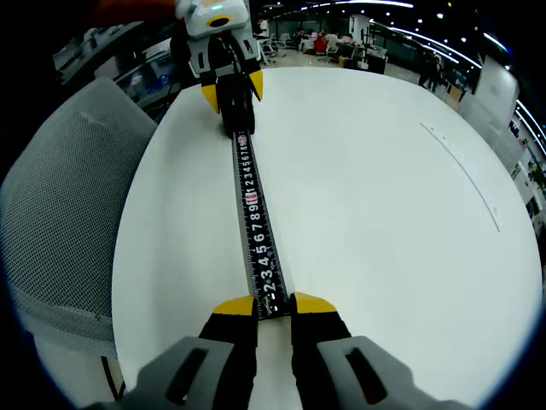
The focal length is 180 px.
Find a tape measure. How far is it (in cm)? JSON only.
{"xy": [266, 281], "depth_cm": 12.4}
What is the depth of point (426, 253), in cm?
13.4
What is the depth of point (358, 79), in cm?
43.7
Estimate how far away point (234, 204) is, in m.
0.18
